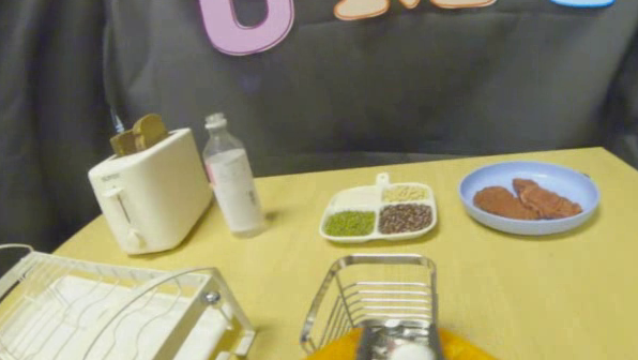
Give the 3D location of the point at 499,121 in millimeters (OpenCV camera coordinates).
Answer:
(386, -153, 682)

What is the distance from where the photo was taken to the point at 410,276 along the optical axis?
1.139 feet

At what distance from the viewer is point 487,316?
0.860ft

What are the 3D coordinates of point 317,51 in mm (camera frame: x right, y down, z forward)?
(-17, -335, 761)

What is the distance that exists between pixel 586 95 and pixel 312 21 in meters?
0.65

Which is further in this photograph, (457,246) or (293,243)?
(293,243)

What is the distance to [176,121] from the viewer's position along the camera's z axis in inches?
37.04

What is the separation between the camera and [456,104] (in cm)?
70.6

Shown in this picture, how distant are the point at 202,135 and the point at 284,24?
0.40 meters

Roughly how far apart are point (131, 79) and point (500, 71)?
101.9 centimetres

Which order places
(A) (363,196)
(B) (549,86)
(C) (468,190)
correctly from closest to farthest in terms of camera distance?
(C) (468,190) → (A) (363,196) → (B) (549,86)

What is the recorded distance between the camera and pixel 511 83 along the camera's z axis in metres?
0.65

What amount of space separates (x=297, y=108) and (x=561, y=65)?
2.028 ft

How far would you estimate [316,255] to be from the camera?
43.0 centimetres

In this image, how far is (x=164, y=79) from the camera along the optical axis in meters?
0.90

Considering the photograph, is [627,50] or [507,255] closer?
[507,255]

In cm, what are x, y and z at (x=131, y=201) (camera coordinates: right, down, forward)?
(-29.2, 3.3, 48.0)

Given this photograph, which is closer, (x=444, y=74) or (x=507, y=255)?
(x=507, y=255)

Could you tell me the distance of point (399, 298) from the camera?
0.31 m

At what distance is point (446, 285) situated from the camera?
31.9cm

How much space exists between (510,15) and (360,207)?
574 mm

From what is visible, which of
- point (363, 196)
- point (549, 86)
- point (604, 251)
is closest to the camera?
point (604, 251)

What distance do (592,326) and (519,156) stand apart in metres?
0.46
